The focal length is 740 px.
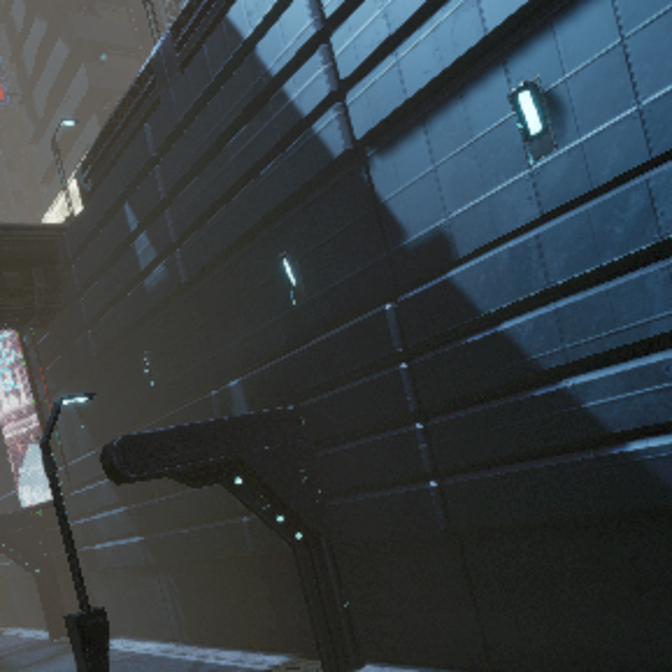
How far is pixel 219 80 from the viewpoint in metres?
14.8

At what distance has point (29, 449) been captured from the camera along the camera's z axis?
26.5 metres

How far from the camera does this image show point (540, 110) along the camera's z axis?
9430 mm

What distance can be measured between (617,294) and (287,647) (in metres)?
10.6

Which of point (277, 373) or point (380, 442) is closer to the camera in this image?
point (380, 442)

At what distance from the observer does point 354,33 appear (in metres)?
11.7

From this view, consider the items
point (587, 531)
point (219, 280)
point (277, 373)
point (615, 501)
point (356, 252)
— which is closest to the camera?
point (615, 501)

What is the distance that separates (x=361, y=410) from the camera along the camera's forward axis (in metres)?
12.3

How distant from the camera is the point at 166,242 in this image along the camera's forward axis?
672 inches

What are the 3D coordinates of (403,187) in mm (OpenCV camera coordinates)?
(1011, -2073, 11449)

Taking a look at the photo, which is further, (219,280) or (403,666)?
(219,280)

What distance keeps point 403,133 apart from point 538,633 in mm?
7421

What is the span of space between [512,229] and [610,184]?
4.43 feet

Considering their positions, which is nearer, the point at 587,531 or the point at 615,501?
the point at 615,501

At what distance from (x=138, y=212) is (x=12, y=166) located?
61.4m

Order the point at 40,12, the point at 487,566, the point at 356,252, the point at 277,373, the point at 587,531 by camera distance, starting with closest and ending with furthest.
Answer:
the point at 587,531 → the point at 487,566 → the point at 356,252 → the point at 277,373 → the point at 40,12

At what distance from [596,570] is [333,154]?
740 cm

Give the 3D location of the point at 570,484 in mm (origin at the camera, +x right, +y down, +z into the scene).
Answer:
(2980, 1913, 9141)

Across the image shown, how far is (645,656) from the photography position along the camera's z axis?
340 inches

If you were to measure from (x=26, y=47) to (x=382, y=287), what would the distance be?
5159 centimetres

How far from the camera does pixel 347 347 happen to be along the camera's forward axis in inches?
489

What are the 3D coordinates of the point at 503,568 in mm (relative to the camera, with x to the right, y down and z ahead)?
(2448, 3409, 10347)

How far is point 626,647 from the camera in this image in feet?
29.0
